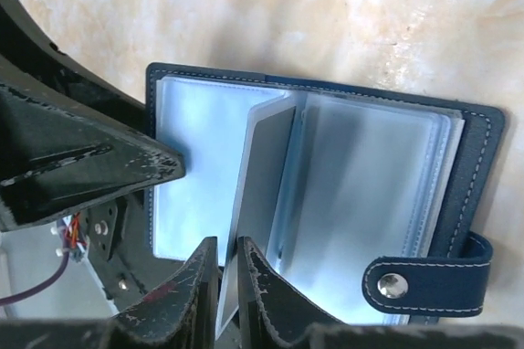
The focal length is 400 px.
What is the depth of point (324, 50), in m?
0.176
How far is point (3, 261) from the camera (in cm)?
69.2
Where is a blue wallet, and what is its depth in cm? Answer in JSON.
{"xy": [339, 169], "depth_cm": 16.9}
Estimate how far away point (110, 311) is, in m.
0.389
